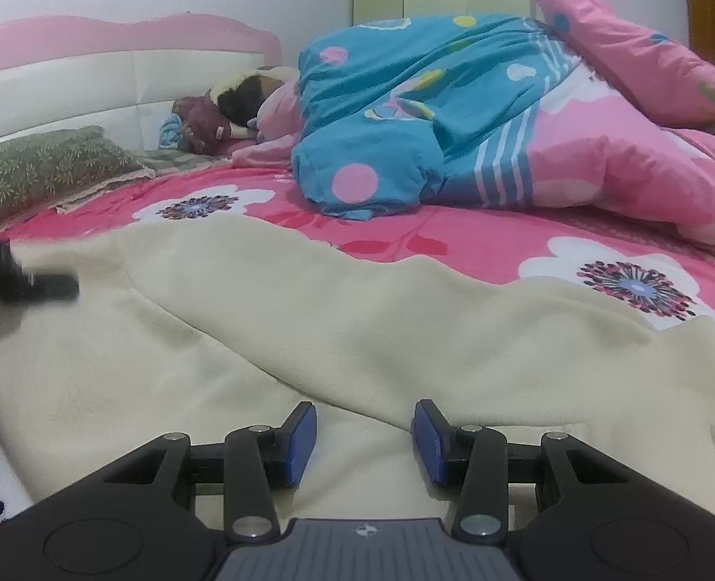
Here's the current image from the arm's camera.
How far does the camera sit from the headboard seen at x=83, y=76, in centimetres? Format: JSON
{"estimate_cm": 82.0}
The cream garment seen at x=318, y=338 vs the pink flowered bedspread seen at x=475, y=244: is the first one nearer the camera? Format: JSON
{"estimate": true}
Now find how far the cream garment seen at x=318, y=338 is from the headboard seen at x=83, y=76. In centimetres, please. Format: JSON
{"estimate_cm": 123.3}
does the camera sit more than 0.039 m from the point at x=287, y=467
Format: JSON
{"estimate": true}
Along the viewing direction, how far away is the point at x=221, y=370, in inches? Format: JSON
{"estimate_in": 6.4}
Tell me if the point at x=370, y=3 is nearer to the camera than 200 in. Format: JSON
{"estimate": true}
